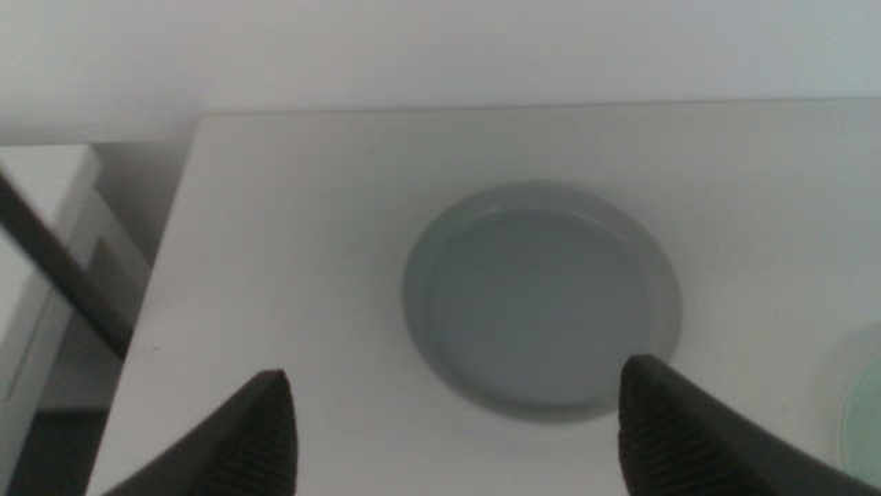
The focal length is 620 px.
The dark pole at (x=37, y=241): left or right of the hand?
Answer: Left
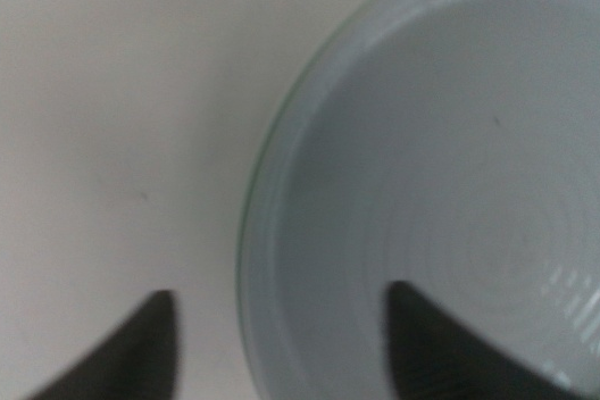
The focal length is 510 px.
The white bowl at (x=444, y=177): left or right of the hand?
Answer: Right
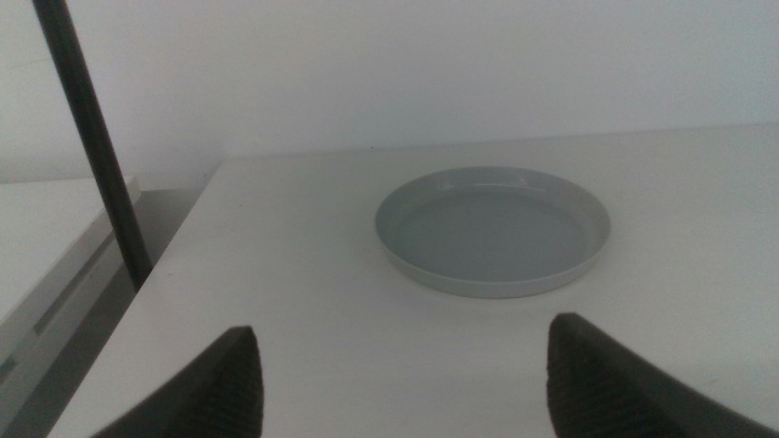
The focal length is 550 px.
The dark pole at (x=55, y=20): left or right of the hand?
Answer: Left
